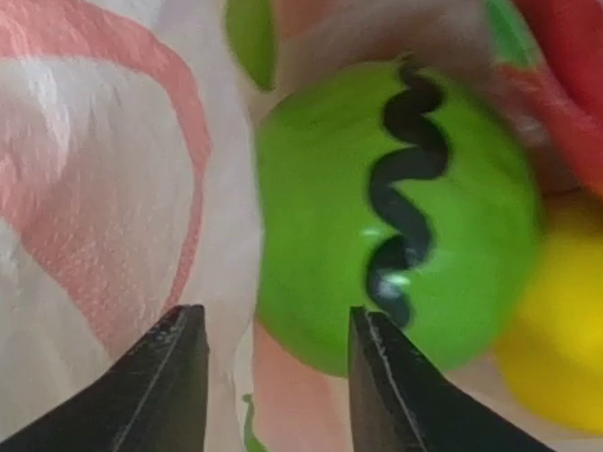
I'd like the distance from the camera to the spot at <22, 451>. Depth: 8.6 centimetres.
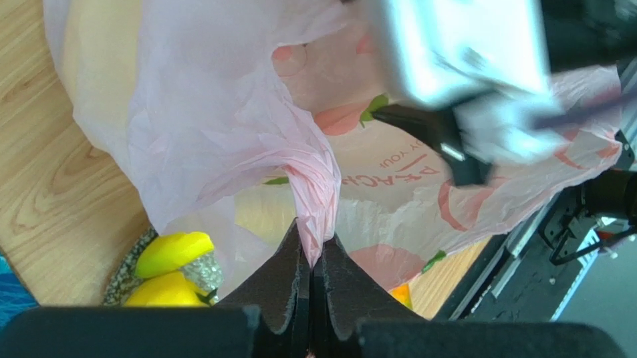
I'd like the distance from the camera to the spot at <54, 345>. Depth: 3.1 centimetres.
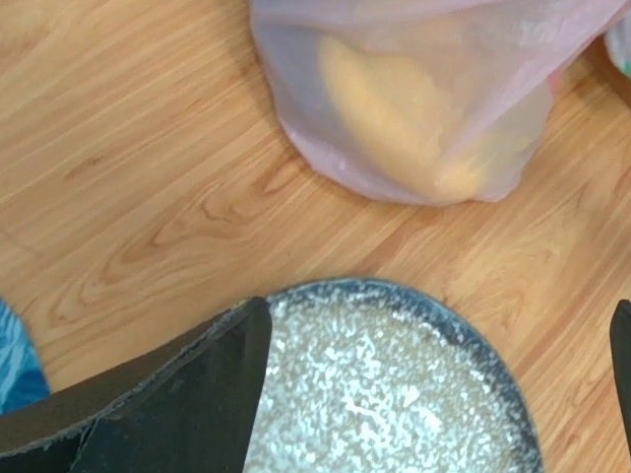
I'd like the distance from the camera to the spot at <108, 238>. Depth: 46.1 centimetres.
